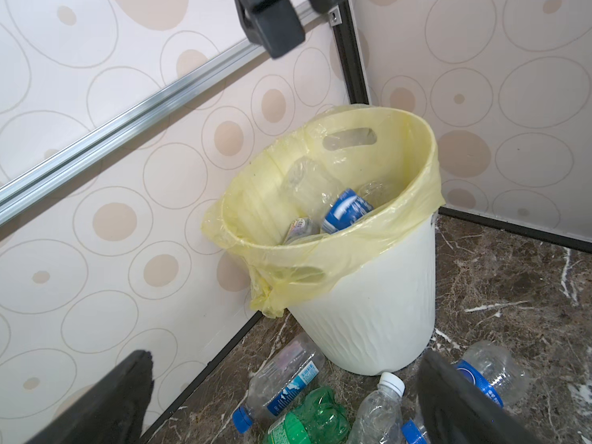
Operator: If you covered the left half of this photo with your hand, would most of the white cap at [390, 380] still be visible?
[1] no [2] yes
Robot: 2
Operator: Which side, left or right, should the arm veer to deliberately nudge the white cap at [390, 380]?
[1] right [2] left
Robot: 1
